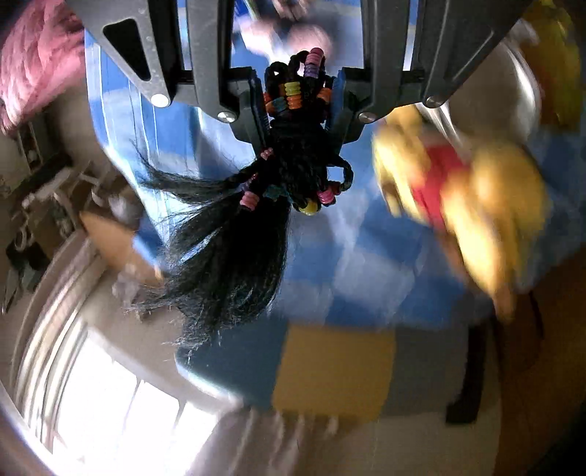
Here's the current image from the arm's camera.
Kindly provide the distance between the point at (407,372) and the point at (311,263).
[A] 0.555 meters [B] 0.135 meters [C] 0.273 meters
A
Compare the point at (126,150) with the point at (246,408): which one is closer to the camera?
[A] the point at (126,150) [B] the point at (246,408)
A
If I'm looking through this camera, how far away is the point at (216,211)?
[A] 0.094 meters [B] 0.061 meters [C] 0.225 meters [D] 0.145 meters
A
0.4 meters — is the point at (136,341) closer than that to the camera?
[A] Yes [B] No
B
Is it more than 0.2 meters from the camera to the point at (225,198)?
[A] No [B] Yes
A
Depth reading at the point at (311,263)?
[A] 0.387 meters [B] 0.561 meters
B
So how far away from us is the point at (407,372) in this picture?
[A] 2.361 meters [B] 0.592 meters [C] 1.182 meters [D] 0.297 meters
B
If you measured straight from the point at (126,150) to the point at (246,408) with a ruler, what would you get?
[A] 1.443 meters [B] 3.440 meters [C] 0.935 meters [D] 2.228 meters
C
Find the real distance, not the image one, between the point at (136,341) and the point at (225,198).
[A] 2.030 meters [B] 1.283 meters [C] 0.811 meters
B
